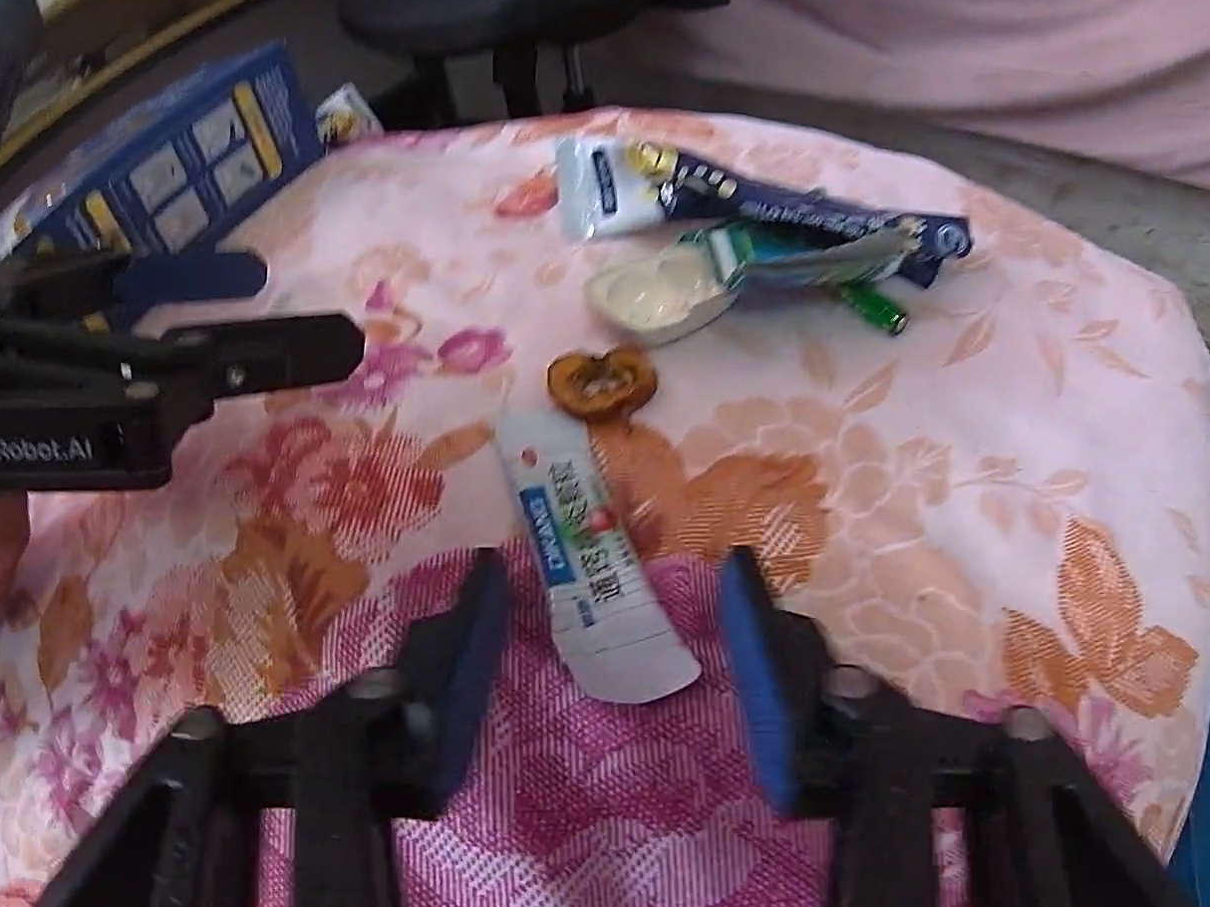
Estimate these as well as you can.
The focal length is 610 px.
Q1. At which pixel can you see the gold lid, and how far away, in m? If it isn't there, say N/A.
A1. N/A

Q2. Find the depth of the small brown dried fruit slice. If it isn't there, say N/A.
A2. 0.164 m, roughly.

